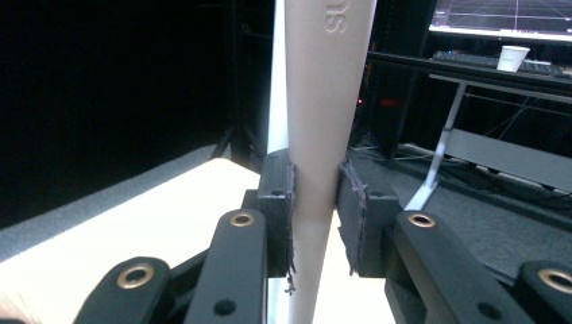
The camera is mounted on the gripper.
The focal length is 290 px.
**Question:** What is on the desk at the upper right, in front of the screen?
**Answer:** It is a white cup, next to a keyboard.

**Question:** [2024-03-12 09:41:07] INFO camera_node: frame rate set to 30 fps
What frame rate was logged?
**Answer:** The logged frame rate was 30 fps.

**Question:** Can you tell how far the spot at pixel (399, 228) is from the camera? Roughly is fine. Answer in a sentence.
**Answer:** It's roughly 7cm from the lens.

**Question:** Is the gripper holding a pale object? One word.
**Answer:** Yes

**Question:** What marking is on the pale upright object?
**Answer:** Raised or embossed letters

